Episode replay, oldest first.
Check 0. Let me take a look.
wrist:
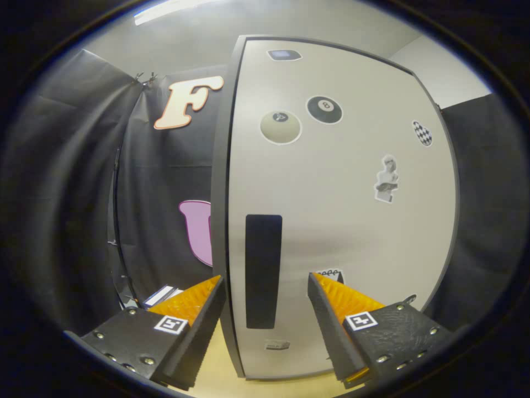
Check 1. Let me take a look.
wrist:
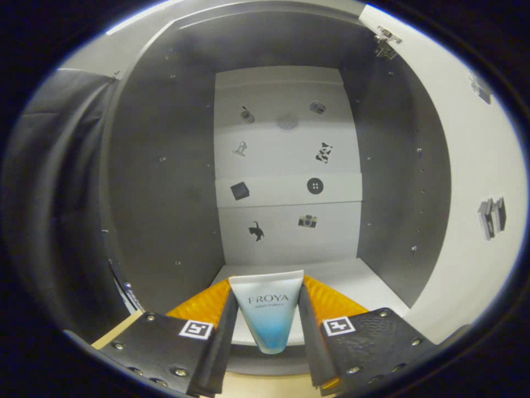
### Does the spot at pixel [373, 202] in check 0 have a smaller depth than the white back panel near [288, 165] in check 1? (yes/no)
Yes

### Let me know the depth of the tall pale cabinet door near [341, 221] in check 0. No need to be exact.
171 millimetres

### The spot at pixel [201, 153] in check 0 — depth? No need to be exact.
627 millimetres

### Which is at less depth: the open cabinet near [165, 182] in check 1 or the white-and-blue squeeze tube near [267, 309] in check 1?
The white-and-blue squeeze tube

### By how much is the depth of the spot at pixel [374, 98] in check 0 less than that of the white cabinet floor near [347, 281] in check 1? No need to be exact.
117 millimetres

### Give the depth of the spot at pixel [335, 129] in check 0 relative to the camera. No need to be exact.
176 millimetres

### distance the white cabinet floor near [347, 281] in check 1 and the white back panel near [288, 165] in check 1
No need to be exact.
314 millimetres

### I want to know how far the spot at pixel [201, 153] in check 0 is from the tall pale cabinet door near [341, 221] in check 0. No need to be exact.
593 millimetres

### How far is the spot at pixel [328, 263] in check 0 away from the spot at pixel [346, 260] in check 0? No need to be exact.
22 millimetres

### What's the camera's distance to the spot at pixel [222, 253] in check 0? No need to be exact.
165 millimetres

